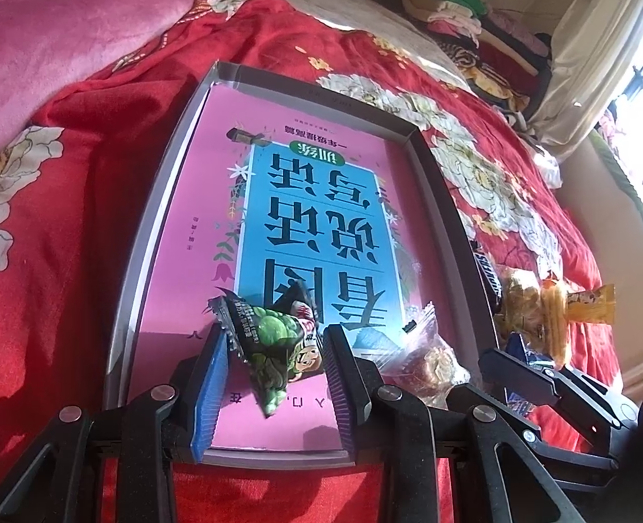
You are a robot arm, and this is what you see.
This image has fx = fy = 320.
### what is distance of the glossy book at x=312, y=217 to the camera
Round it. Reply in plain English.
The camera is 9 inches from the glossy book at x=312, y=217.

### Would the spot at x=87, y=14 be farther from the viewpoint than the red bedcover at x=55, y=310? (yes/no)
Yes.

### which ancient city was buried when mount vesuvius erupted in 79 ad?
pompeii was buried by that eruption, along with nearby herculaneum.

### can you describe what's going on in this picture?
a black gripper is holding a small green snack packet over a grey-rimmed tray with a pink and blue book in it. the tray sits on a red floral bedcover, with a few more wrapped snacks off to the right. folded clothes and a pale curtain are in the background.

### Is the gap between the camera and the tray at x=148, y=248 smaller than 10 inches? (yes/no)
Yes.

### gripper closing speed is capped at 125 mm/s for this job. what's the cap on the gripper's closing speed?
125 mm/s

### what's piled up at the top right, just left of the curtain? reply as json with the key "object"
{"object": "stack of folded clothes"}

### Checking: how far is the spot at x=503, y=23 from my camera right now? Round it. Reply in plain English.
About 48 inches.

